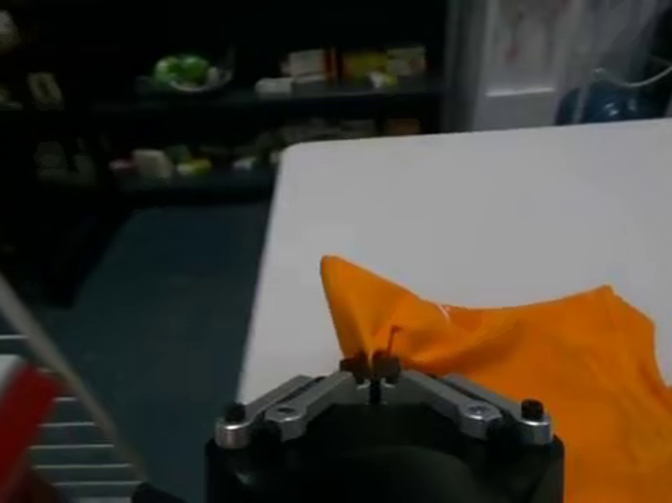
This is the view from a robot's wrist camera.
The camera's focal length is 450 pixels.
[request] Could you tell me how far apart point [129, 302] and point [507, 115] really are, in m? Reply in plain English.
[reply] The segment joining point [129, 302] and point [507, 115] has a length of 1.47 m.
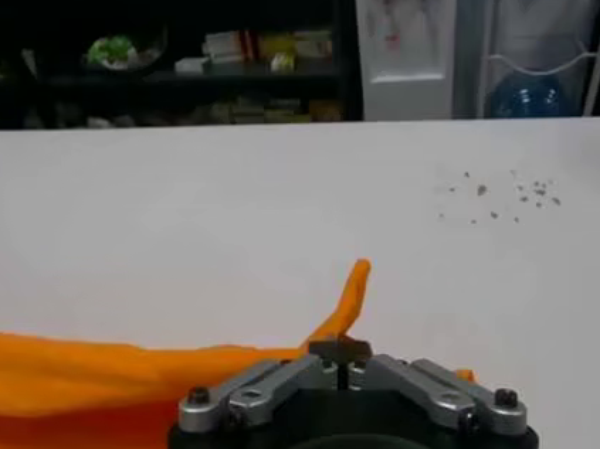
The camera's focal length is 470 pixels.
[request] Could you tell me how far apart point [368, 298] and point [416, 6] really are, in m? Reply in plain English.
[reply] The segment joining point [368, 298] and point [416, 6] has a length of 1.26 m.
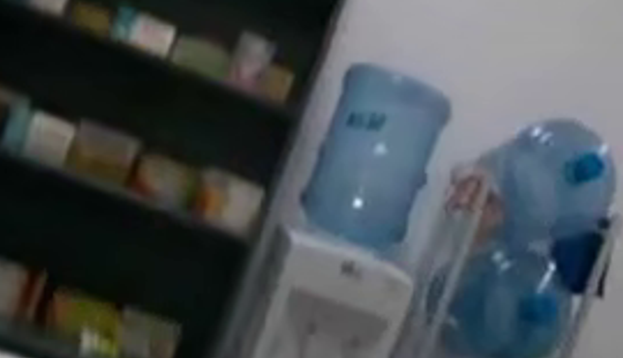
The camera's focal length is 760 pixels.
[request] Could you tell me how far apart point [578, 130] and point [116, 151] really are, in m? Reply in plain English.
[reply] The segment joining point [578, 130] and point [116, 151] has a length of 1.06 m.
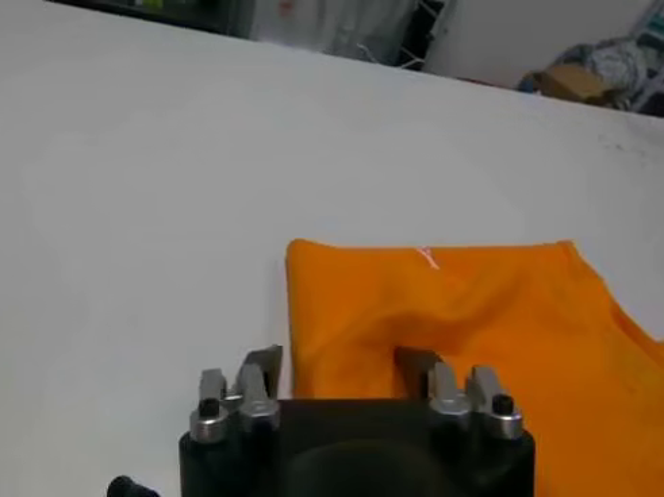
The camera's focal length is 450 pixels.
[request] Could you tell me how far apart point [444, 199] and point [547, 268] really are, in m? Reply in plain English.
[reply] The segment joining point [444, 199] and point [547, 268] has a length of 0.11 m.
